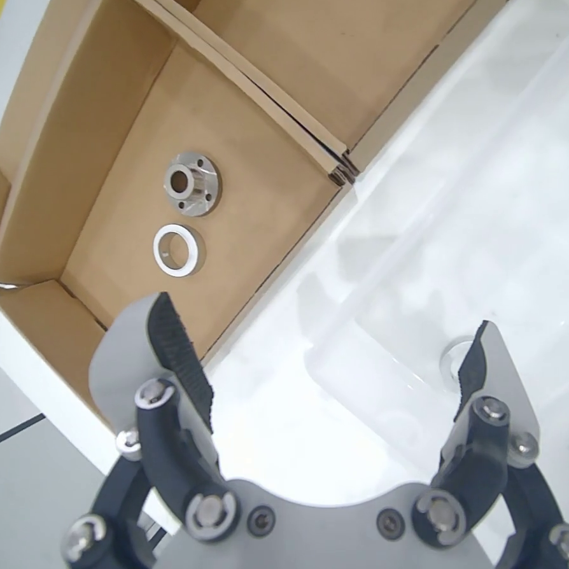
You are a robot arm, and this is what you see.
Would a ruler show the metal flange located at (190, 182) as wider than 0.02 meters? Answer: Yep.
